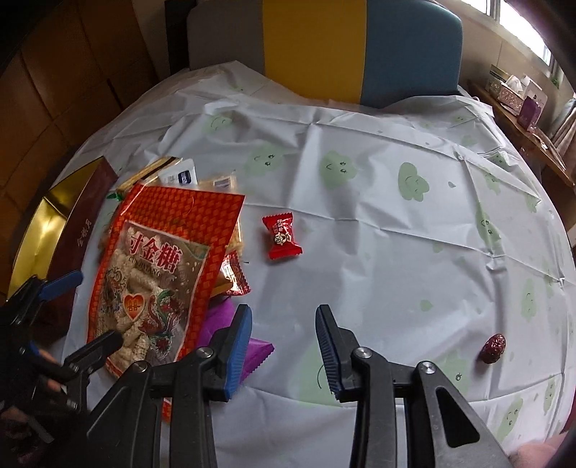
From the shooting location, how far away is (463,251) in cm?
17.9

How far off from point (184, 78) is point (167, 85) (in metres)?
0.063

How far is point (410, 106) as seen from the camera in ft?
1.745

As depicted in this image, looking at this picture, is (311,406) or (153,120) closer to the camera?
(311,406)

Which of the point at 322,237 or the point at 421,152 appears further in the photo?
the point at 421,152

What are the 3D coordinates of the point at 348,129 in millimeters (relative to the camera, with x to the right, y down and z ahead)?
(94, -175, 274)

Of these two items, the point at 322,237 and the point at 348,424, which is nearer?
the point at 348,424

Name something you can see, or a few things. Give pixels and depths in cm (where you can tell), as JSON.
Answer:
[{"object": "purple wrapper", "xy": [215, 322], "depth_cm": 14.6}, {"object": "red candy", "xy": [282, 236], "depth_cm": 19.0}, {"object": "dark red date", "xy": [496, 347]}]

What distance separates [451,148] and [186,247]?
1.292ft

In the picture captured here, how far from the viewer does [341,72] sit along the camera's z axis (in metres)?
0.566

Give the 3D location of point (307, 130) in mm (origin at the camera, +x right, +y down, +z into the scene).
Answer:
(34, -167, 272)

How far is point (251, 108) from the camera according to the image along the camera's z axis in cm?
31.5

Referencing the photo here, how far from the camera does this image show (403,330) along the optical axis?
154mm

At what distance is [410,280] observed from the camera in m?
0.173

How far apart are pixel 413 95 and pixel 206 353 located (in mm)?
893

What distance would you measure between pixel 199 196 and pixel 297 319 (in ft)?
0.403

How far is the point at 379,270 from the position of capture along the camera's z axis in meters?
0.180

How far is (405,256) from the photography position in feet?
0.604
